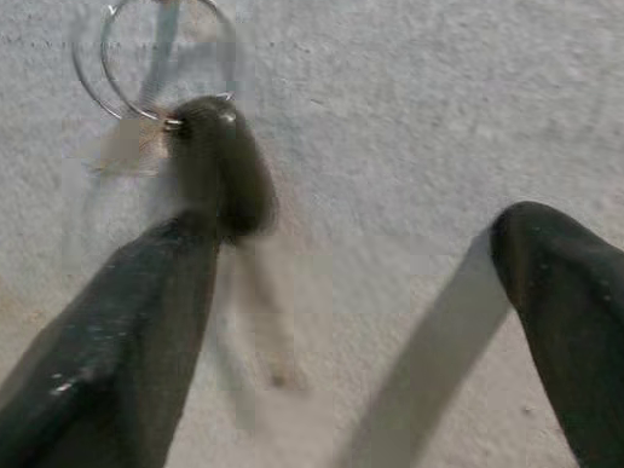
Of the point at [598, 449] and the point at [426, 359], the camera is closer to the point at [598, 449].
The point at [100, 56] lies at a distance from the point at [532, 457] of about 14.0 centimetres.
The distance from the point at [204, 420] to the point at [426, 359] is 7.2 centimetres.
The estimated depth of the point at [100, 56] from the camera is 10.9 centimetres.
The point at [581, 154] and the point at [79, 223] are 12.0 centimetres apart.
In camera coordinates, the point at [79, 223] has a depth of 13.2 centimetres.
